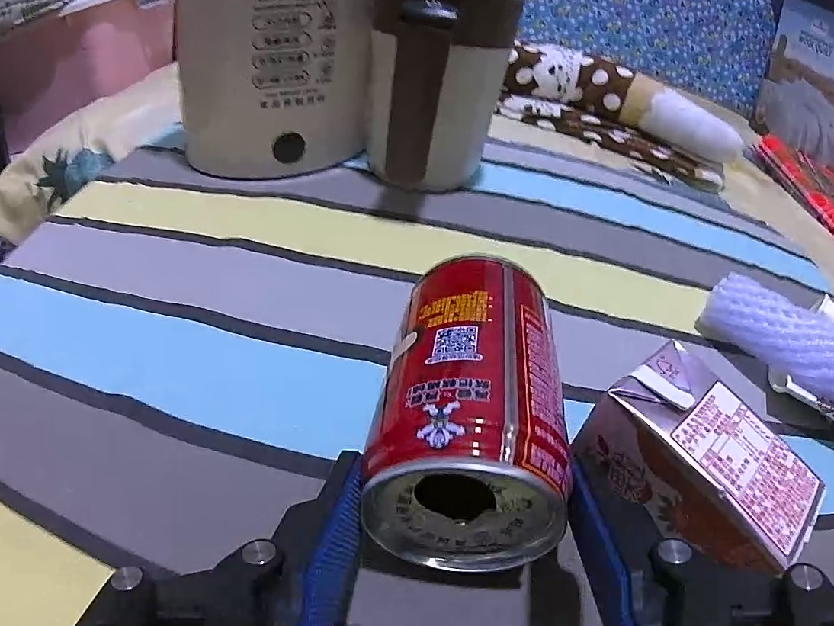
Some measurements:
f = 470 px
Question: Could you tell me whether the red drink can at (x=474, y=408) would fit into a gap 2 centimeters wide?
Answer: no

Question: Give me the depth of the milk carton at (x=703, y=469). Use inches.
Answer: 4.0 inches

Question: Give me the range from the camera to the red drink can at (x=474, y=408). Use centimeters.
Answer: 10.4 centimeters

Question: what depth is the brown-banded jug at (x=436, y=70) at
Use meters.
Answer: 0.190 meters

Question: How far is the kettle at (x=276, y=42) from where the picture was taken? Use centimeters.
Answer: 20.3 centimeters

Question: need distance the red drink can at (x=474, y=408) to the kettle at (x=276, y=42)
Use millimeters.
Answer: 229 millimeters

